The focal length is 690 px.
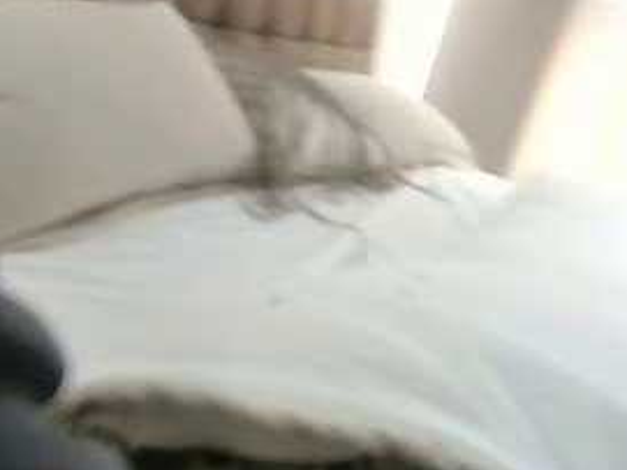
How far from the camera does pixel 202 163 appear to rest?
3.289ft

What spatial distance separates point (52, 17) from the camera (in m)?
0.923

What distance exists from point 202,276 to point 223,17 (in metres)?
0.841

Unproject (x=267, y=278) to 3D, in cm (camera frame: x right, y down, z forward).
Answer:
(-5.3, 5.0, 78.9)

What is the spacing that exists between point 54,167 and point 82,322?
251 mm

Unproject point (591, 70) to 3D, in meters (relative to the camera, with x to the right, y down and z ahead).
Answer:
(1.164, -0.690, 3.127)

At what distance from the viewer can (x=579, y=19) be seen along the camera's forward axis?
302.8 cm

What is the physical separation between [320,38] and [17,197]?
1.242 metres

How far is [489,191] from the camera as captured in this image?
5.265 ft

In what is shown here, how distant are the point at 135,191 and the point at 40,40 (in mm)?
225

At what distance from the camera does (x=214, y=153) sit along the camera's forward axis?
1.030 metres

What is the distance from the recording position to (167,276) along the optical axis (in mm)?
720

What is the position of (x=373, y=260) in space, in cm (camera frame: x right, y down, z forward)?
(8.1, 3.5, 94.9)

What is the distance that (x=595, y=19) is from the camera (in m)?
3.019

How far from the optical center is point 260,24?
1551mm

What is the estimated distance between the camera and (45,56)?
0.847 meters
